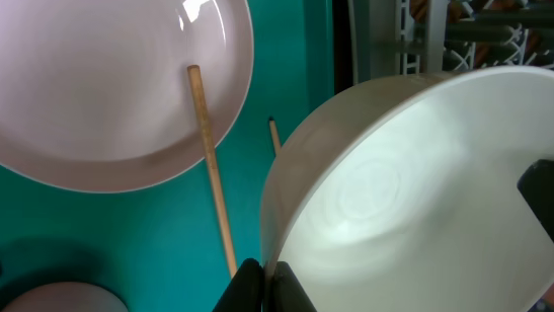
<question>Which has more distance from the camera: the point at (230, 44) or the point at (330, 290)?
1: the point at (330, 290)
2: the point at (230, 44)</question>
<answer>2</answer>
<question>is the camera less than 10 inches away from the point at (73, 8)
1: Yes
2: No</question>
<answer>1</answer>
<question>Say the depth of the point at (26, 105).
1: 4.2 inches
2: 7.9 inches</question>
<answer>2</answer>
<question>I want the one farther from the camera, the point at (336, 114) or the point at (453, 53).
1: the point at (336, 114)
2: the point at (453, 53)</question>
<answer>2</answer>
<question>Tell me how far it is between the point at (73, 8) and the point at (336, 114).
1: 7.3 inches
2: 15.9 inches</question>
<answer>1</answer>
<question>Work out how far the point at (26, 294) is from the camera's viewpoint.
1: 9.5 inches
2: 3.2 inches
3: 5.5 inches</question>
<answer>1</answer>
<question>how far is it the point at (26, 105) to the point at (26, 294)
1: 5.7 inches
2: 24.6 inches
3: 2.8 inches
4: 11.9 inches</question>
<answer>1</answer>
